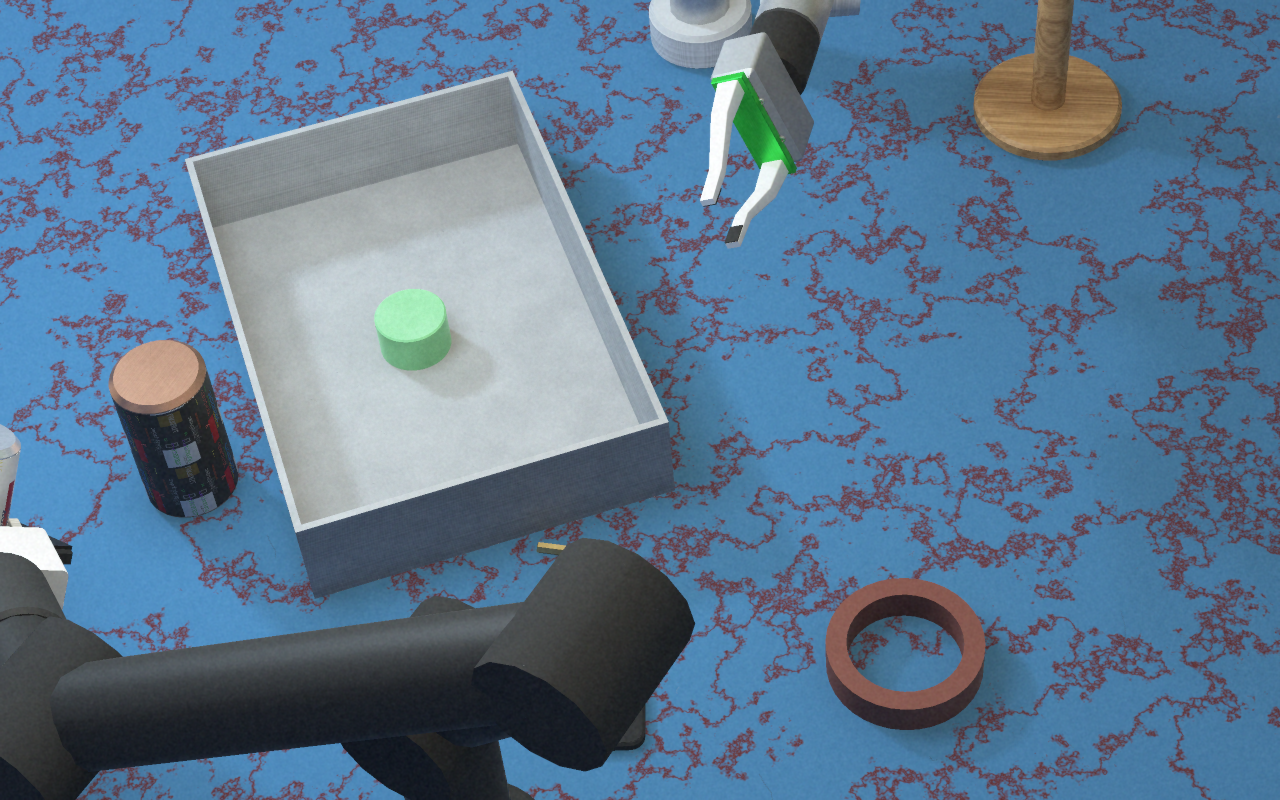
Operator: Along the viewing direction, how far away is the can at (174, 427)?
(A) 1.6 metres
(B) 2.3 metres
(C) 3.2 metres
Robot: (A)
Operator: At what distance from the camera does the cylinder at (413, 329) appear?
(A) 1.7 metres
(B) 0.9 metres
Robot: (A)
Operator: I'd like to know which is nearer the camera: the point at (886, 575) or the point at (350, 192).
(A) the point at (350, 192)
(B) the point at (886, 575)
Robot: (B)
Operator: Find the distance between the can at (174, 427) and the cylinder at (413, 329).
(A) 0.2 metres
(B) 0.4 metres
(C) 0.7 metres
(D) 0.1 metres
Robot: (A)
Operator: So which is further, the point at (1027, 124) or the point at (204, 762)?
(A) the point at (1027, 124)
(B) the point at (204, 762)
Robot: (A)
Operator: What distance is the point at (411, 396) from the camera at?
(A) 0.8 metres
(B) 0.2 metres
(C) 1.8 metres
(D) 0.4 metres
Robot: (C)
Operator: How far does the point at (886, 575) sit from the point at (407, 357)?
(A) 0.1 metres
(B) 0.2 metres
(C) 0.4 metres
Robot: (C)
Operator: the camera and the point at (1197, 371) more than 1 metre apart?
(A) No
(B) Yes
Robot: (B)
